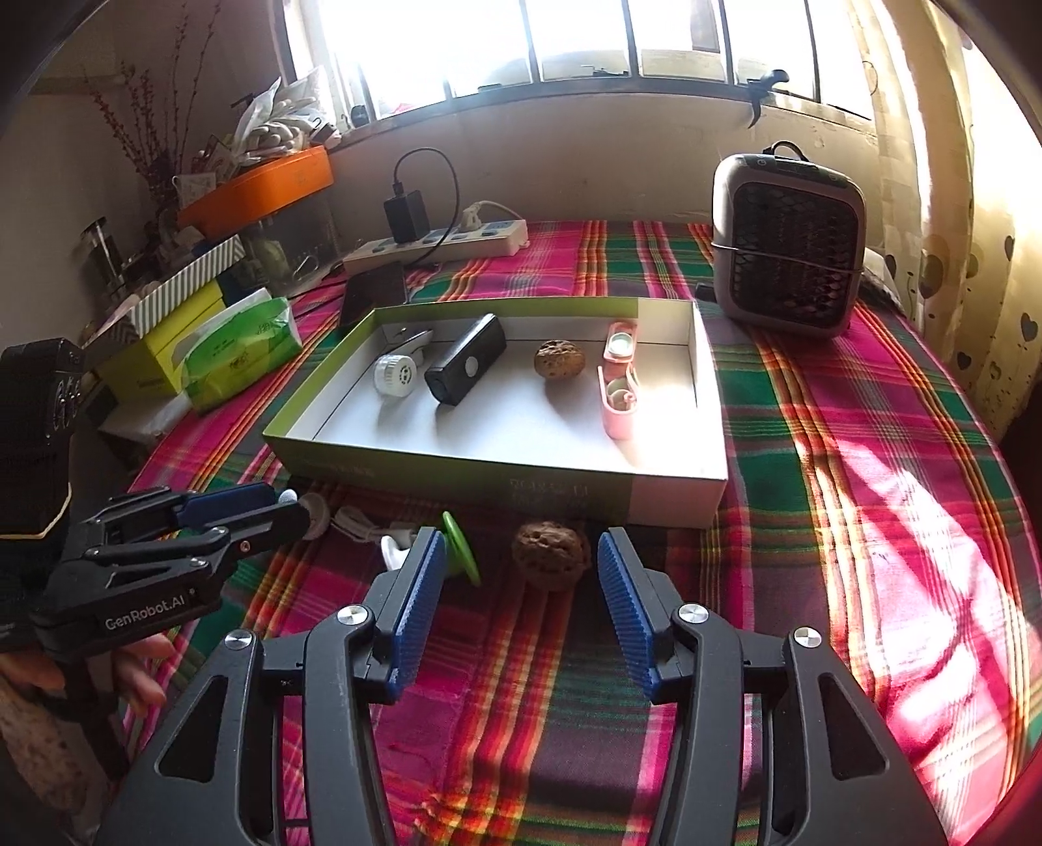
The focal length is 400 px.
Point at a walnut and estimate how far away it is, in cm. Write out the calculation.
Position in the image: (559, 359)
Opposite edges: (534, 359), (585, 359)
Size in the image = 585 - 534 = 51 px
True size: about 3.0 cm
Depth = focal length * true size / size in the image = 400 * 3.0 / 51 = 23.5 cm
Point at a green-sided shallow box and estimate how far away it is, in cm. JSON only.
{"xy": [526, 444], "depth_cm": 21.2}
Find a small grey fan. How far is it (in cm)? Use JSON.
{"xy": [787, 218], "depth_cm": 19.2}
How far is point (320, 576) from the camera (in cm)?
17.2
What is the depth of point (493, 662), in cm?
13.6
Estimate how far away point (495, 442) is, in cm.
21.7
